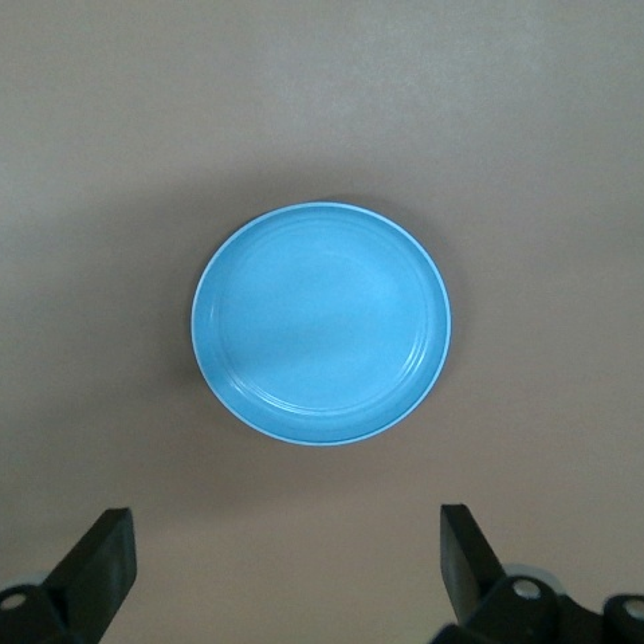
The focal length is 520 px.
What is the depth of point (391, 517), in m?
0.48
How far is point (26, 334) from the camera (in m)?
0.42
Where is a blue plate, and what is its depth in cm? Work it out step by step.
Pixel: (322, 318)
Edges: (192, 324), (450, 324)
Apparent span = 450 - 192 = 258 px
Actual span: about 19.5 cm
Distance = focal length * actual span / apparent span = 520 * 19.5 / 258 = 39.3 cm
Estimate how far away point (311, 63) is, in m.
0.35
